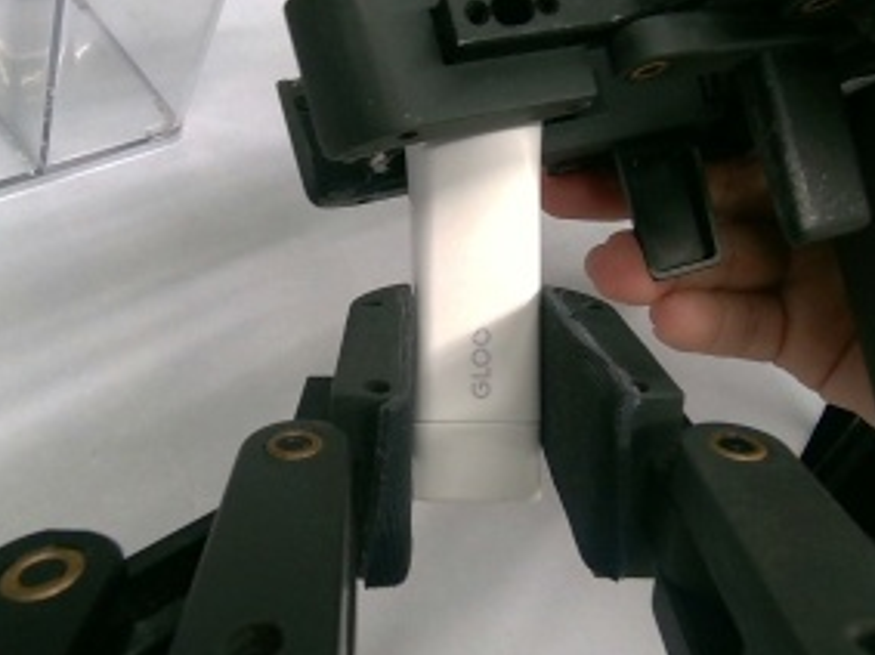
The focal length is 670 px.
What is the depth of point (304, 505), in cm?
6.3
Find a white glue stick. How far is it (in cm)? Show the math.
Pixel: (471, 177)
Opposite edges: (418, 312), (536, 312)
Span in pixels = 536 - 418 = 118 px
Physical span ≈ 1.7 cm
Distance = focal length · physical span / span in pixels = 670 · 1.7 / 118 = 9.7 cm
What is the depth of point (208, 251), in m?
0.17
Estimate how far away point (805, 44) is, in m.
0.11
